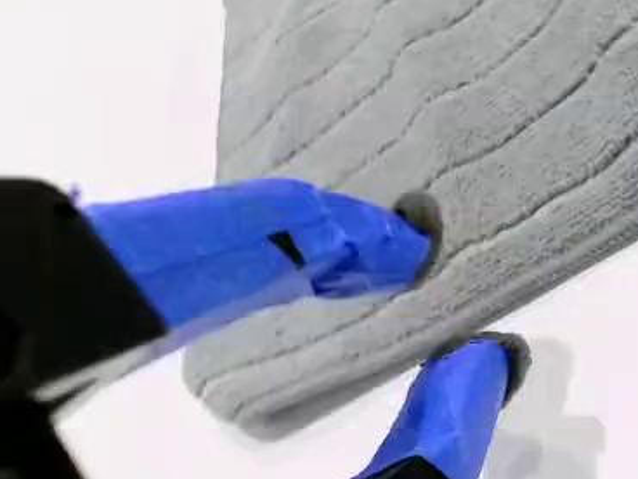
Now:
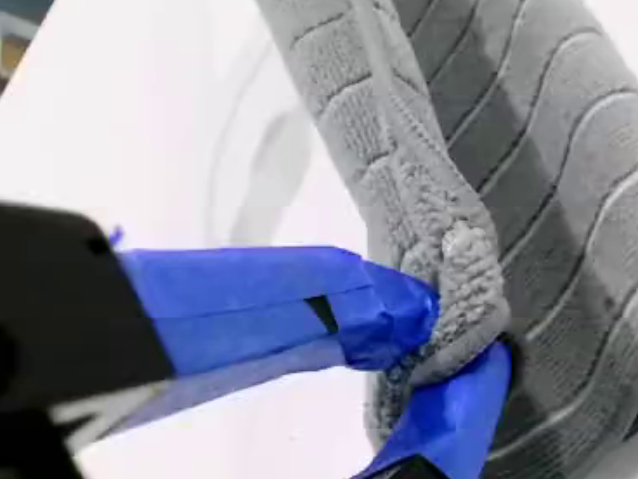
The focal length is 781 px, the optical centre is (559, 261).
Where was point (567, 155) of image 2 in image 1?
moved
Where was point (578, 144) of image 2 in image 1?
moved
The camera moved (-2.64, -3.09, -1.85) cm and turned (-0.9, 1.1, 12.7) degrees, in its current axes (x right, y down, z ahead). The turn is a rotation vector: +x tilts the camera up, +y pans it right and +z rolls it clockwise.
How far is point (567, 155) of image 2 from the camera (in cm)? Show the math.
In image 1: it moved, so can't triangulate
Depth ≈ 15.9 cm
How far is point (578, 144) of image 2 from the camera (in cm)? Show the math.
In image 1: it moved, so can't triangulate
Depth ≈ 15.8 cm
